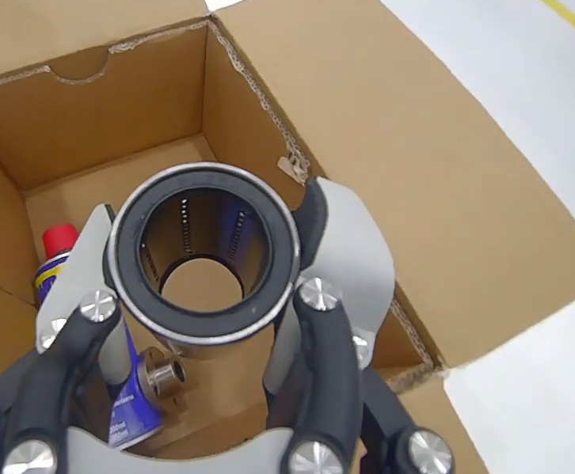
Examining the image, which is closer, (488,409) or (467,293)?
(467,293)

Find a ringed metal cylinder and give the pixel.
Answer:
(125, 259)

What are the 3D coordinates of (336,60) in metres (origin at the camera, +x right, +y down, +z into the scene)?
(0.035, -0.132, 0.291)

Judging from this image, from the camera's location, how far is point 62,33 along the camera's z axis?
25.0cm

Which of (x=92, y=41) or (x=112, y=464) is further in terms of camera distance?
(x=92, y=41)

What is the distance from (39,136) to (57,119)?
0.025 metres

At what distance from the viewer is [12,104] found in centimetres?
25.0

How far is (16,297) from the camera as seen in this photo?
9.51 inches

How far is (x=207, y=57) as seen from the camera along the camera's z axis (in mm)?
321

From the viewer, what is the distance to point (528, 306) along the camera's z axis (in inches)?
9.71

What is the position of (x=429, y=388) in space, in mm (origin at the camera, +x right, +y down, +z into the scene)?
(72, 80, 224)

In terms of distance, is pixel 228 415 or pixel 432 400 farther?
pixel 228 415

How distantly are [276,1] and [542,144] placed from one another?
1.535 m

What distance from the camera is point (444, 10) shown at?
5.679 ft

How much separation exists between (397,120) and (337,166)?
0.189ft

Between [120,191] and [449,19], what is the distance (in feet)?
5.956

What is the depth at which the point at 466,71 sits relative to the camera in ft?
5.258

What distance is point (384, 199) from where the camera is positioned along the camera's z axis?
0.843 ft
